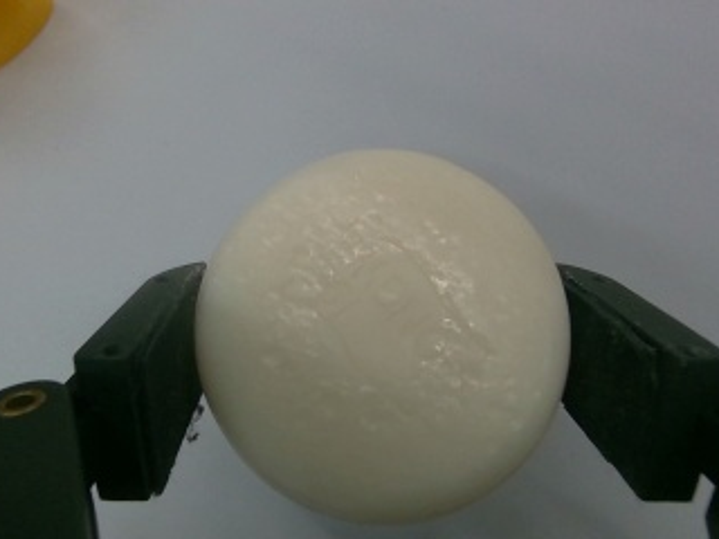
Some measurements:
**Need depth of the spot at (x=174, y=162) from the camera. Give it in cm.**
16.1

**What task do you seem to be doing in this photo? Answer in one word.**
Grasping

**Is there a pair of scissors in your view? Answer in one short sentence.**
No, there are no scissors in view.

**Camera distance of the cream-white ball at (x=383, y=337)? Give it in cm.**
7.7

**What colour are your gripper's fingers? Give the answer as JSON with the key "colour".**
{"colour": "black"}

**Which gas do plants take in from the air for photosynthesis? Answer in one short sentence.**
Plants take in carbon dioxide for photosynthesis.

